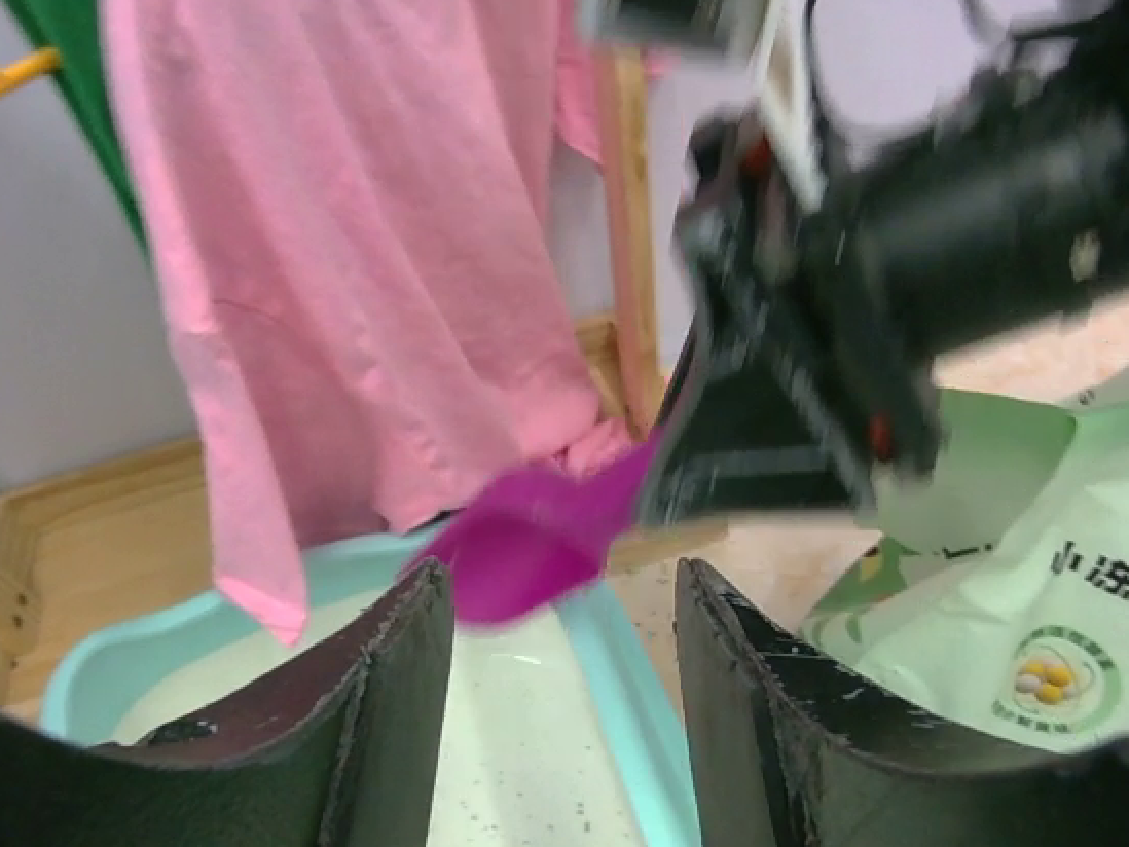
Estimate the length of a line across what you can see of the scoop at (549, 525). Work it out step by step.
Actual span ≈ 5.5 cm
Opposite edges: (520, 470), (581, 586)
Apparent span = √((581 - 520)² + (586 - 470)²) = 131 px
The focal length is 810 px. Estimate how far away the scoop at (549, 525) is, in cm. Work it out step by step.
Distance = focal length × actual span / apparent span = 810 × 5.5 / 131 = 34.0 cm
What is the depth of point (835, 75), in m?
0.626
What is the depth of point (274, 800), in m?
0.060
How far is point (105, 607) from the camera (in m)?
0.615
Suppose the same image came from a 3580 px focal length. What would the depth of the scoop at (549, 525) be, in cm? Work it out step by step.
Distance = focal length × actual span / apparent span = 3580 × 5.5 / 131 = 150.3 cm
